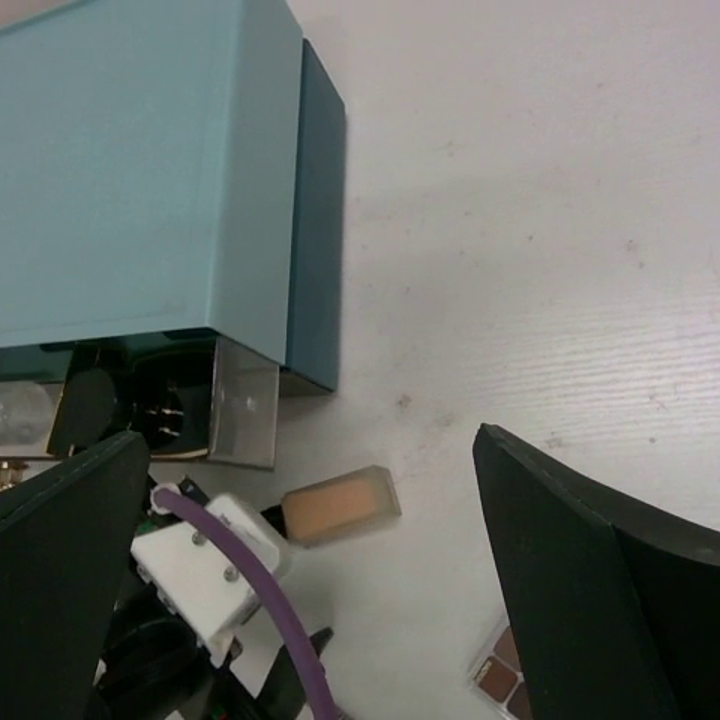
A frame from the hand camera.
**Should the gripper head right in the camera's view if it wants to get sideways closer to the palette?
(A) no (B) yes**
(B)

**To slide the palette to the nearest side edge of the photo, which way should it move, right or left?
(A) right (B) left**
(A)

